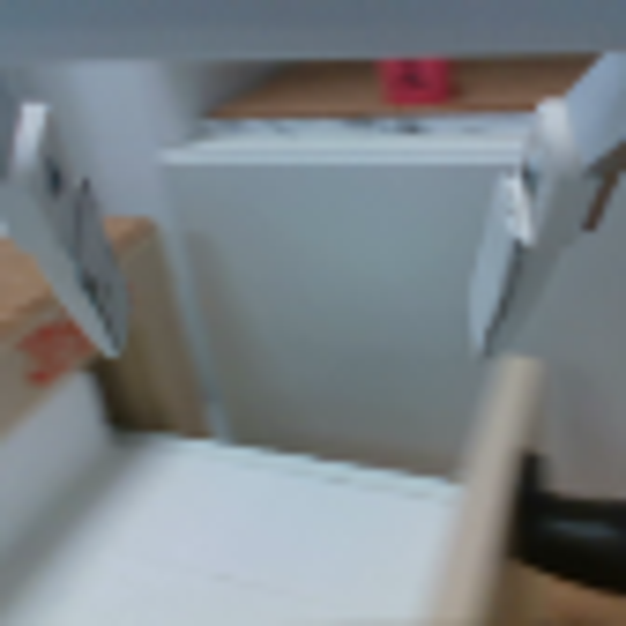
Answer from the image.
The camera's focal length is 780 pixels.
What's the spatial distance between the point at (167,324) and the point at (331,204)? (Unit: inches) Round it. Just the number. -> 5
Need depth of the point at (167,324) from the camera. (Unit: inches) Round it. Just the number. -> 18
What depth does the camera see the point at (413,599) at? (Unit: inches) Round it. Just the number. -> 13
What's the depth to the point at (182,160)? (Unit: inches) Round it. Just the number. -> 19
